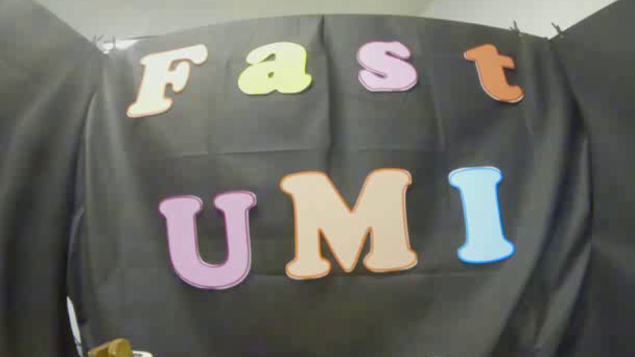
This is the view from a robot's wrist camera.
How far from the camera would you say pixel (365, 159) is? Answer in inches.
36.1 in
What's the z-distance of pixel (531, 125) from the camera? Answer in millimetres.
895 mm
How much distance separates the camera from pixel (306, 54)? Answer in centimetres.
104.8 cm
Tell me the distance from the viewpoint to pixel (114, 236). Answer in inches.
37.5 in
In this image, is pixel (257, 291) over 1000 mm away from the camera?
no
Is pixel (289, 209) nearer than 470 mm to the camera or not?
no
